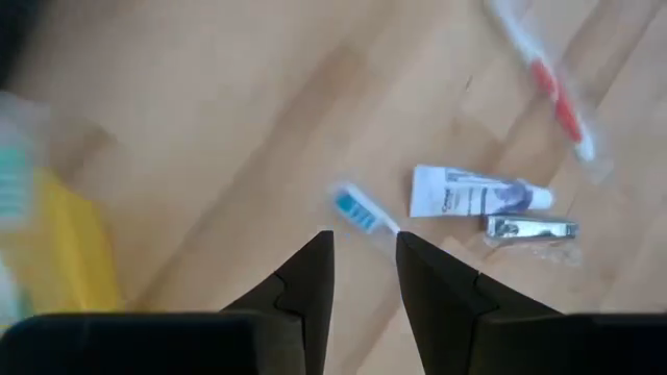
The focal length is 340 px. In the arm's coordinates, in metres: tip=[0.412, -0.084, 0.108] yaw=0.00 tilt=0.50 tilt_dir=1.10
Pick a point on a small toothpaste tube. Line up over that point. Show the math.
Small toothpaste tube: at (454, 192)
Where the gripper would land: (311, 236)
Offset right in the picture: about 0.092 m
Offset up in the picture: about 0.029 m
Picture right, in the arm's axes = (cos(yaw), sin(yaw)) = (cos(0.00), sin(0.00)) = (1.000, 0.000)
Picture up, in the arm's axes = (-sin(yaw), cos(yaw)) = (0.000, 1.000)
Move = offset right * picture right + offset up * picture up = 0.092 * (1.000, 0.000) + 0.029 * (0.000, 1.000) = (0.092, 0.029) m
New position = tip + move = (0.412, -0.084) + (0.092, 0.029) = (0.504, -0.055) m
Distance to move = sqrt(0.092^2 + 0.029^2) = 0.096 m
Lined up already (within 0.02 m)? 0.096 >= 0.02, so no
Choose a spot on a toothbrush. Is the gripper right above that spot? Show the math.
Toothbrush: at (534, 56)
Where the gripper would land: (311, 236)
Offset right in the picture: about 0.160 m
Offset up in the picture: about 0.130 m
Picture right, in the arm's axes = (cos(yaw), sin(yaw)) = (cos(0.00), sin(0.00)) = (1.000, 0.000)
Picture up, in the arm's axes = (-sin(yaw), cos(yaw)) = (0.000, 1.000)
Move = offset right * picture right + offset up * picture up = 0.160 * (1.000, 0.000) + 0.130 * (0.000, 1.000) = (0.160, 0.130) m
New position = tip + move = (0.412, -0.084) + (0.160, 0.130) = (0.572, 0.046) m
Distance to move = sqrt(0.160^2 + 0.130^2) = 0.206 m
Lined up (within 0.02 m)? 0.206 >= 0.02, so no
